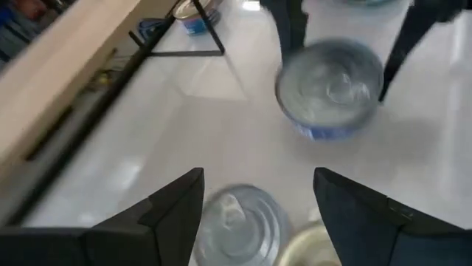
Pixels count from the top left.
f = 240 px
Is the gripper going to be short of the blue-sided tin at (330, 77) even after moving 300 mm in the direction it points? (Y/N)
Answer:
N.
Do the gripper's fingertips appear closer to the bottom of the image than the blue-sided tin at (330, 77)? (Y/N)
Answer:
Y.
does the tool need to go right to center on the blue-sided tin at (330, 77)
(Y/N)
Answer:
Y.
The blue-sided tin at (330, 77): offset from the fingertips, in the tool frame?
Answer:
72 mm right, then 31 mm up, then 124 mm forward.
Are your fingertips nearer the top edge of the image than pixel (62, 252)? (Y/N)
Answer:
Y.
